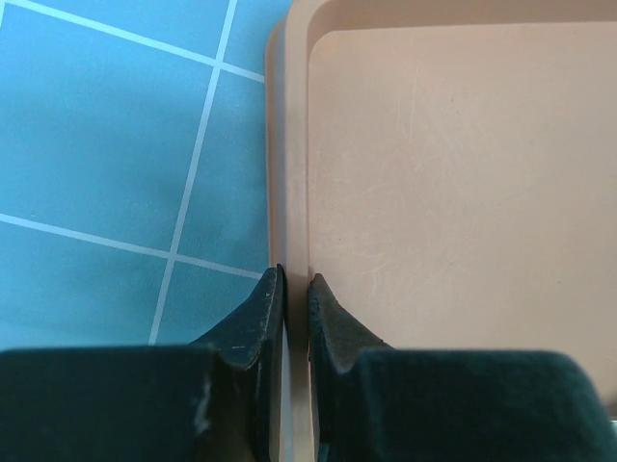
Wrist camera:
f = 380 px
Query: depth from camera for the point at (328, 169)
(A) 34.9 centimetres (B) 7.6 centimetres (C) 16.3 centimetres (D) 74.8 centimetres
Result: (C)
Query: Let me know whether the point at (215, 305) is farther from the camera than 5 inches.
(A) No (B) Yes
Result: (B)
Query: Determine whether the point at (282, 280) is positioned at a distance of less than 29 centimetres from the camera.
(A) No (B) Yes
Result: (B)
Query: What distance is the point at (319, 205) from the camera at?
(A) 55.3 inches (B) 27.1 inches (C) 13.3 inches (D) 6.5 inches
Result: (D)
